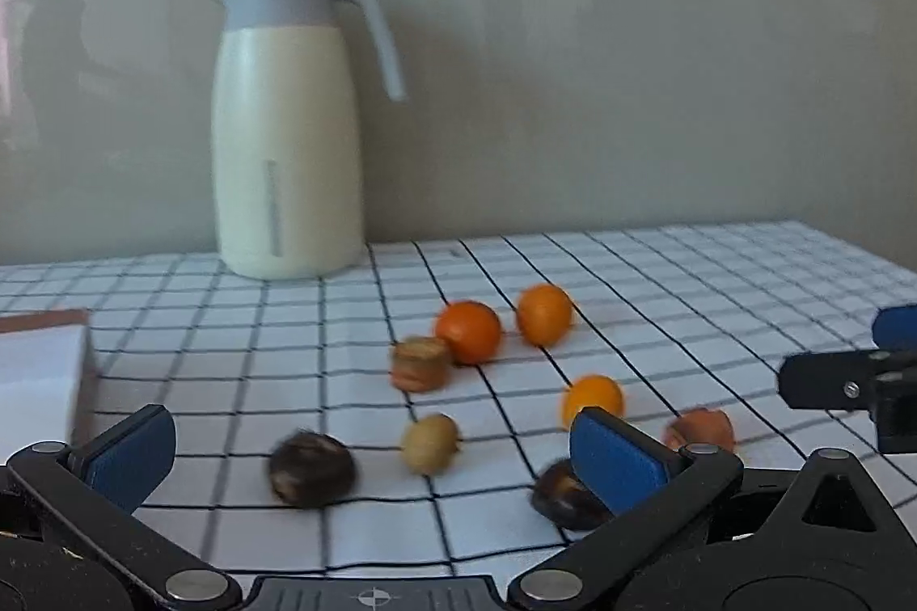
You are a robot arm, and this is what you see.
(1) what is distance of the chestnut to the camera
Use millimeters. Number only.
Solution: 240
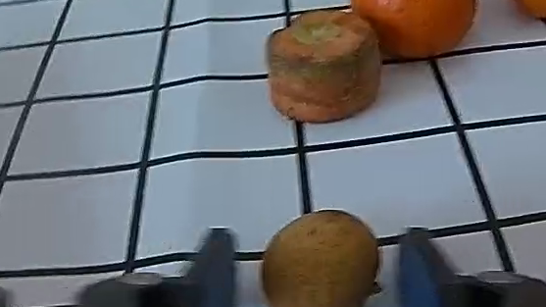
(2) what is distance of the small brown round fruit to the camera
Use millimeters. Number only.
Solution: 149
